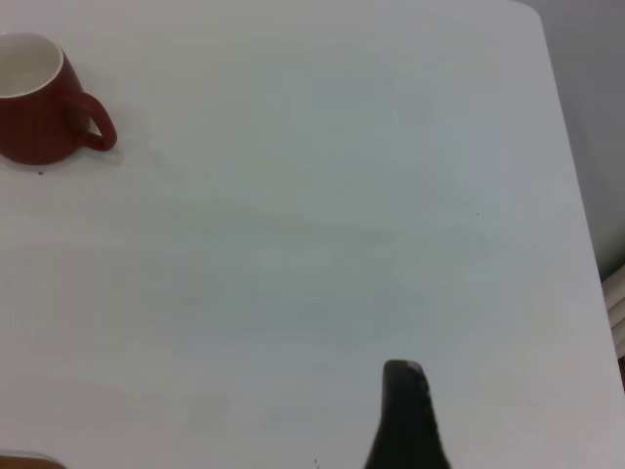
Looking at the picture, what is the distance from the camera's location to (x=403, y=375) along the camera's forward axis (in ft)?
0.381

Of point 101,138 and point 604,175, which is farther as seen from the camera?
point 604,175

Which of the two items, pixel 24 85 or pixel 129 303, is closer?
pixel 129 303

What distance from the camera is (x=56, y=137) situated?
0.522 metres

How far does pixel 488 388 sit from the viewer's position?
486 mm

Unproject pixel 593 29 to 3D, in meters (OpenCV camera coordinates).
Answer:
(0.347, -0.255, 0.727)

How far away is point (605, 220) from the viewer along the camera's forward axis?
1.039 meters

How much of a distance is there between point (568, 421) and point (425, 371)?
0.118 metres

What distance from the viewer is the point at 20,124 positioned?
0.491 m

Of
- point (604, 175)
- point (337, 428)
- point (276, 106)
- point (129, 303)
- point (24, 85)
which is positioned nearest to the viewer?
point (337, 428)

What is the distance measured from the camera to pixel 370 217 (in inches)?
21.90

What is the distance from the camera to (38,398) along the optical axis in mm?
452

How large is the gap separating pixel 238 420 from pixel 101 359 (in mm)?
119

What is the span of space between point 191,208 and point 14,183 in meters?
0.160

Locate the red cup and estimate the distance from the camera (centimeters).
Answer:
(40, 116), 49.3 centimeters

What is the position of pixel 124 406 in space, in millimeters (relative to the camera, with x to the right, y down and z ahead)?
(-139, 127, 454)

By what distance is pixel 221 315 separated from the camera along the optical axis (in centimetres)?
49.7

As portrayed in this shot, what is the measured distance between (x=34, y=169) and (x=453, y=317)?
400 mm
